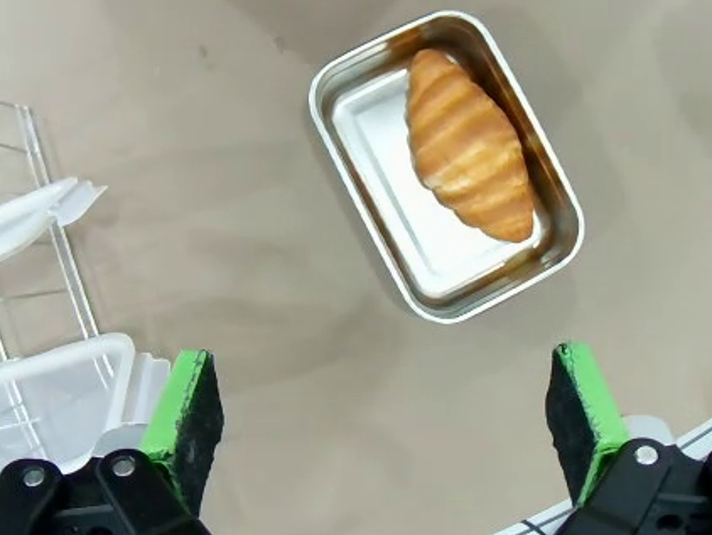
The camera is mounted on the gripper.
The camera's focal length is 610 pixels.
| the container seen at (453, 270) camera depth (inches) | 16.8 |
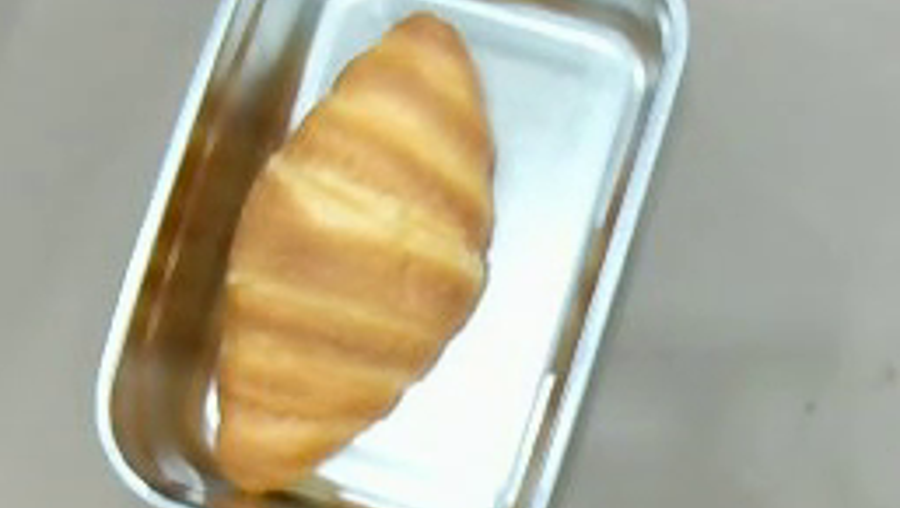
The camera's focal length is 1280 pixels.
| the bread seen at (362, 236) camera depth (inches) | 13.2 |
